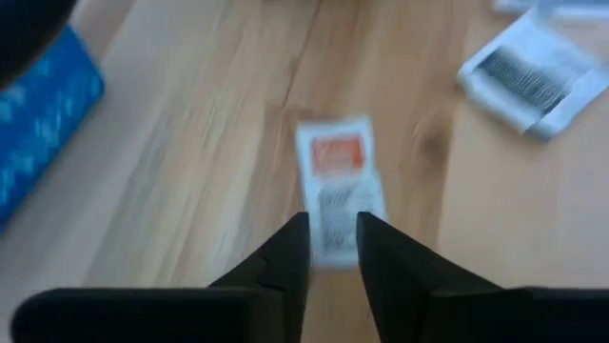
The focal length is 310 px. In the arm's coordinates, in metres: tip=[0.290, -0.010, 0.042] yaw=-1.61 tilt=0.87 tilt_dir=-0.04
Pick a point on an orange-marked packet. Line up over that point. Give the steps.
Orange-marked packet: pixel (335, 186)
Where the gripper would land: (332, 239)
Offset right in the image ≈ 0.001 m
Offset up in the image ≈ 0.022 m
Image right, in the arm's axes = (cos(yaw), sin(yaw)) = (cos(-1.61), sin(-1.61)) = (-0.039, -0.999)
Image up, in the arm's axes = (-sin(yaw), cos(yaw)) = (0.999, -0.039)
Move = offset right · image right + offset up · image up = 0.001 · (-0.039, -0.999) + 0.022 · (0.999, -0.039) = (0.022, -0.002) m
New position = tip + move = (0.290, -0.010) + (0.022, -0.002) = (0.312, -0.012) m
Length of the move = √(0.022² + (-0.002)²) = 0.022 m
Lined up to begin with (within 0.02 m)? 0.022 ≥ 0.02, so no
